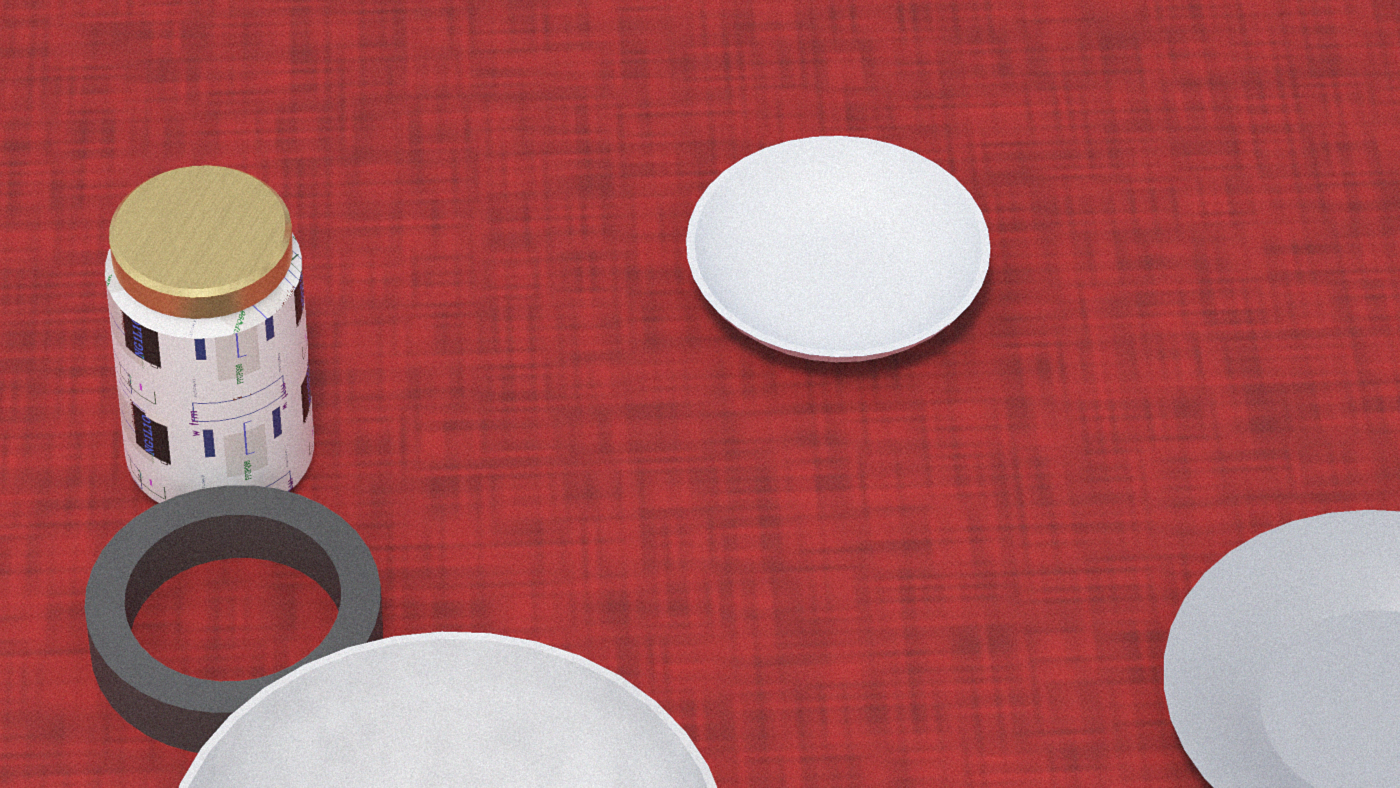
gripper aperture needed for the bowl located at (838, 248)?

0.11 metres

Edge to edge, how wide is the jar?

0.07 metres

What's the real length of the jar, longest dimension?

0.12 metres

Camera-to-bowl located at (838, 248) range?

1.98 metres

Give the 3D distance separating the bowl located at (838, 248) and the roll of tape located at (200, 541).

0.28 metres

